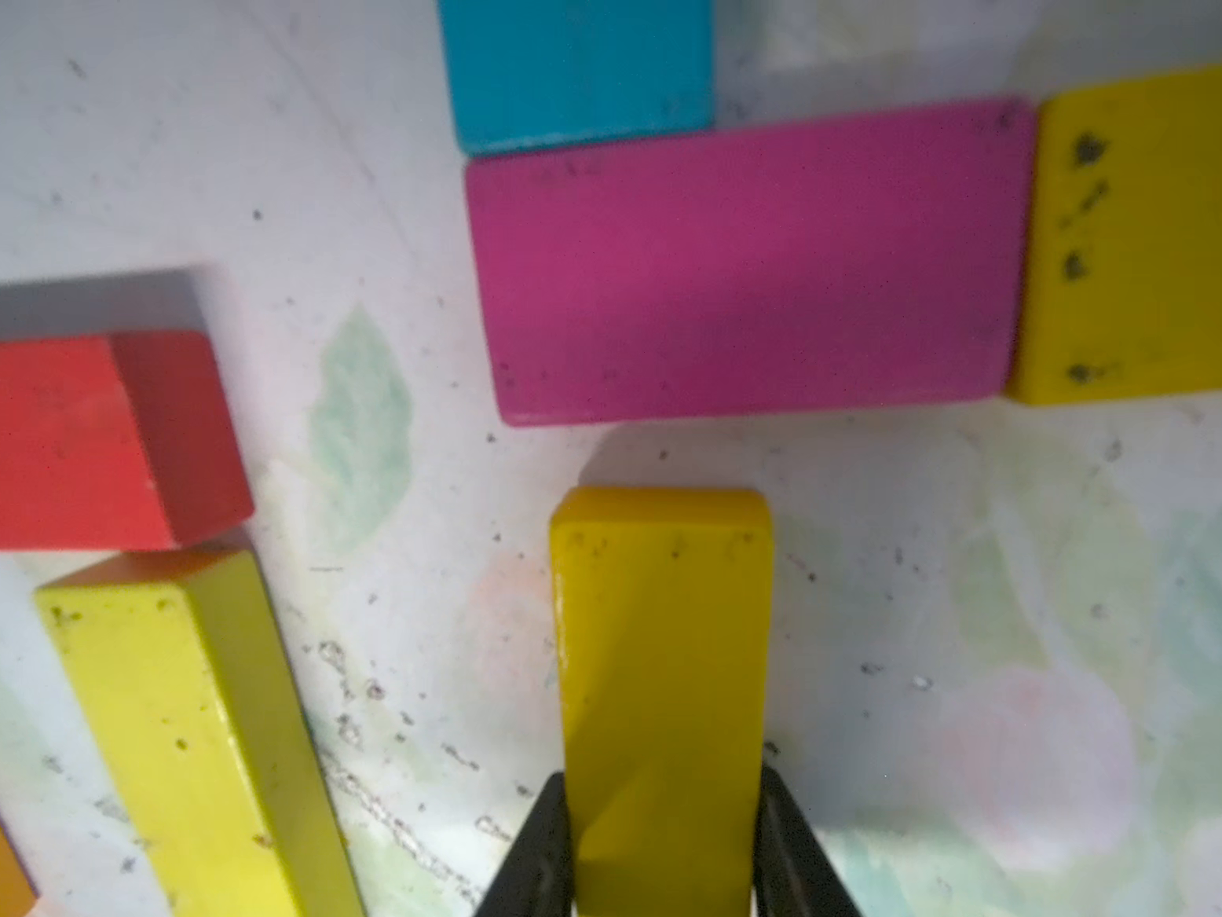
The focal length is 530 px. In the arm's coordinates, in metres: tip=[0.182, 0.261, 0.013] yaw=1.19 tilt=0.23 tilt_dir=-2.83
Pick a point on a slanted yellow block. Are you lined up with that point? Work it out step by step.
Slanted yellow block: pixel (660, 558)
Spot straight below the gripper: (648, 786)
Error right in the image ≈ 0.004 m
Error up in the image ≈ 0.048 m
Image right, in the arm's axes = (cos(yaw), sin(yaw)) = (cos(1.19), sin(1.19)) = (0.372, 0.928)
Image up, in the arm's axes = (-sin(yaw), cos(yaw)) = (-0.928, 0.372)
Move = error right * image right + error up * image up = 0.004 * (0.372, 0.928) + 0.048 * (-0.928, 0.372) = (-0.043, 0.022) m
New position = tip + move = (0.182, 0.261) + (-0.043, 0.022) = (0.139, 0.283) m
Distance to move = sqrt((-0.043)^2 + 0.022^2) = 0.048 m
Lined up (within 0.02 m)? 0.048 >= 0.02, so no
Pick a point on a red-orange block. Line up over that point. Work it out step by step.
Red-orange block: pixel (63, 443)
Spot straight below the gripper: (648, 786)
Error right in the image ≈ -0.082 m
Error up in the image ≈ 0.059 m
Image right, in the arm's axes = (cos(yaw), sin(yaw)) = (cos(1.19), sin(1.19)) = (0.372, 0.928)
Image up, in the arm's axes = (-sin(yaw), cos(yaw)) = (-0.928, 0.372)
Move = error right * image right + error up * image up = -0.082 * (0.372, 0.928) + 0.059 * (-0.928, 0.372) = (-0.085, -0.054) m
New position = tip + move = (0.182, 0.261) + (-0.085, -0.054) = (0.097, 0.207) m
Distance to move = sqrt((-0.085)^2 + (-0.054)^2) = 0.101 m
Lined up before the move (within 0.02 m)? 0.101 >= 0.02, so no
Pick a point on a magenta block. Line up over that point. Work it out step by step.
Magenta block: pixel (791, 266)
Spot straight below the gripper: (648, 786)
Error right in the image ≈ 0.017 m
Error up in the image ≈ 0.080 m
Image right, in the arm's axes = (cos(yaw), sin(yaw)) = (cos(1.19), sin(1.19)) = (0.372, 0.928)
Image up, in the arm's axes = (-sin(yaw), cos(yaw)) = (-0.928, 0.372)
Move = error right * image right + error up * image up = 0.017 * (0.372, 0.928) + 0.080 * (-0.928, 0.372) = (-0.068, 0.046) m
New position = tip + move = (0.182, 0.261) + (-0.068, 0.046) = (0.114, 0.307) m
Distance to move = sqrt((-0.068)^2 + 0.046^2) = 0.082 m
Lined up before the move (within 0.02 m)? 0.082 >= 0.02, so no
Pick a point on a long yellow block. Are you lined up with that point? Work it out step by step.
Long yellow block: pixel (162, 626)
Spot straight below the gripper: (648, 786)
Error right in the image ≈ -0.076 m
Error up in the image ≈ 0.031 m
Image right, in the arm's axes = (cos(yaw), sin(yaw)) = (cos(1.19), sin(1.19)) = (0.372, 0.928)
Image up, in the arm's axes = (-sin(yaw), cos(yaw)) = (-0.928, 0.372)
Move = error right * image right + error up * image up = -0.076 * (0.372, 0.928) + 0.031 * (-0.928, 0.372) = (-0.057, -0.059) m
New position = tip + move = (0.182, 0.261) + (-0.057, -0.059) = (0.125, 0.202) m
Distance to move = sqrt((-0.057)^2 + (-0.059)^2) = 0.082 m
Lined up (within 0.02 m)? 0.082 >= 0.02, so no
